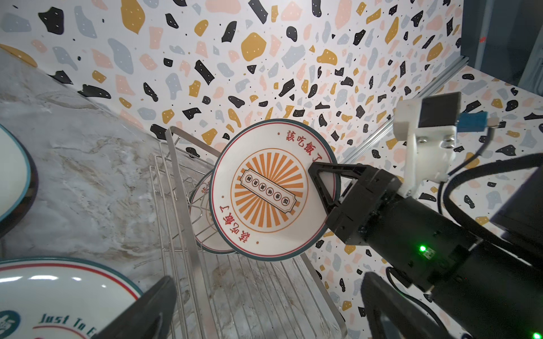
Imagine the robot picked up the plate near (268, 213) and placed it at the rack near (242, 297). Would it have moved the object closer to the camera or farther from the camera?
farther

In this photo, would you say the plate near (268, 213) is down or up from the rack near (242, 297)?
up

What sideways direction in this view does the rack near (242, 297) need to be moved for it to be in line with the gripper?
right

